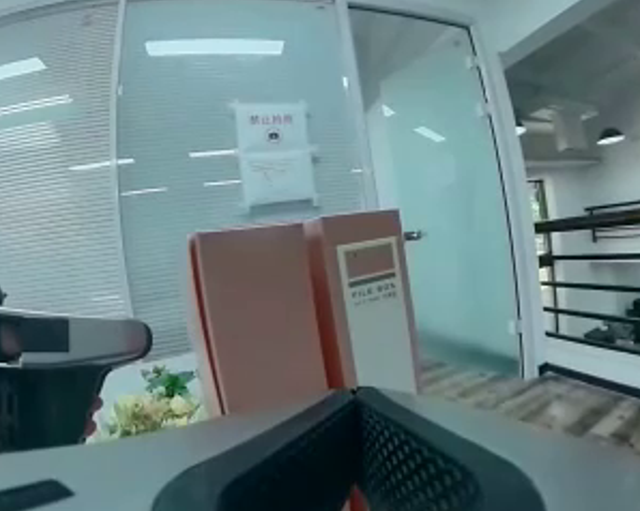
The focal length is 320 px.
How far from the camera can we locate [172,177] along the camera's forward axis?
131.3cm

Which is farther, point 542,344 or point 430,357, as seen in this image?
point 430,357

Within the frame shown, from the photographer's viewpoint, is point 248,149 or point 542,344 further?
point 542,344

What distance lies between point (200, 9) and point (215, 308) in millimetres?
1778

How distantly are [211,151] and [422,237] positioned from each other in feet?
5.45

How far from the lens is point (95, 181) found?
122.7 cm

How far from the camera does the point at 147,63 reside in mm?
1266

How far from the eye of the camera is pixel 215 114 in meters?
1.35

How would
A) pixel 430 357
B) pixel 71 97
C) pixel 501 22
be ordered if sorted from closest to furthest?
pixel 71 97
pixel 501 22
pixel 430 357

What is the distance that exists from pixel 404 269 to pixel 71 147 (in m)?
1.58

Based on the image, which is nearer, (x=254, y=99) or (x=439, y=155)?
(x=254, y=99)

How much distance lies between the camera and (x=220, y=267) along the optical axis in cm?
15.6

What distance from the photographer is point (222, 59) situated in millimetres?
1351

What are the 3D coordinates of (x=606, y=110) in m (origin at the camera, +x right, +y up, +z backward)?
(3.651, 1.825, -2.987)

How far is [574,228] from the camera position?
5.206 ft

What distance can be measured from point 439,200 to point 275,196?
1.32m

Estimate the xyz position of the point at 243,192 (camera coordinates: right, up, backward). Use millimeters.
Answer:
(-335, 273, -1389)

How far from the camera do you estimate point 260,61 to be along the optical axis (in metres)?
1.40

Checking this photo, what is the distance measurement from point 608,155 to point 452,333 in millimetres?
3663

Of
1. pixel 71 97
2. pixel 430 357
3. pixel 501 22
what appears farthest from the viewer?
pixel 430 357

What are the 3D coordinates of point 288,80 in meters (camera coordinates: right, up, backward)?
(-0.162, 0.834, -1.429)

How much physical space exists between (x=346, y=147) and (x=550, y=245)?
1607 mm

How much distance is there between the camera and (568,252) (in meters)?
1.82
